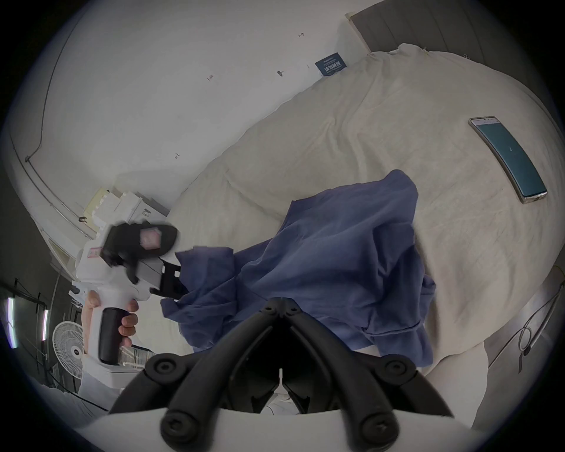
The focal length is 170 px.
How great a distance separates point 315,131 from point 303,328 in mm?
409

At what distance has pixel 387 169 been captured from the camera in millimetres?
188

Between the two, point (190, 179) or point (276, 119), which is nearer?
point (276, 119)

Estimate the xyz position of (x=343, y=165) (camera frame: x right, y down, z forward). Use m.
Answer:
(0.098, -0.099, 0.248)

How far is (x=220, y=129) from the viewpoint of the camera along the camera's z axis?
1004 millimetres

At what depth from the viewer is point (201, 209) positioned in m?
0.599

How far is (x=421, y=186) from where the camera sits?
0.150m

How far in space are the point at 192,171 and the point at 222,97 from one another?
65.6 centimetres

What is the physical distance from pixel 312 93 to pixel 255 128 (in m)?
0.364

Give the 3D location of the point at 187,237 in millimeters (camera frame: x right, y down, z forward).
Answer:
(-349, 41, 550)

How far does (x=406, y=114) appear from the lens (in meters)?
0.206

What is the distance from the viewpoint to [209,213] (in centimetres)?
50.9

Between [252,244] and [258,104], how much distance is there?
40.45 inches

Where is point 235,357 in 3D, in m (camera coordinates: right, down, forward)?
(-0.018, 0.049, 0.049)

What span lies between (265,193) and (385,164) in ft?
0.776

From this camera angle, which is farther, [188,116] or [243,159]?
[188,116]

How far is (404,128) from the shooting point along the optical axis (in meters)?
0.200

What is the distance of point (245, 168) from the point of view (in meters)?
0.512

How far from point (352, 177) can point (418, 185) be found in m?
0.095

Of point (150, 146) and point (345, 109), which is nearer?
point (345, 109)

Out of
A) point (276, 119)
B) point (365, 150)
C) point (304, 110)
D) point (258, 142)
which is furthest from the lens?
point (276, 119)

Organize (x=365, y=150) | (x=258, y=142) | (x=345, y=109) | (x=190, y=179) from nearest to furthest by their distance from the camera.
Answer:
(x=365, y=150)
(x=345, y=109)
(x=258, y=142)
(x=190, y=179)

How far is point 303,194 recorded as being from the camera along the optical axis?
27.3 centimetres
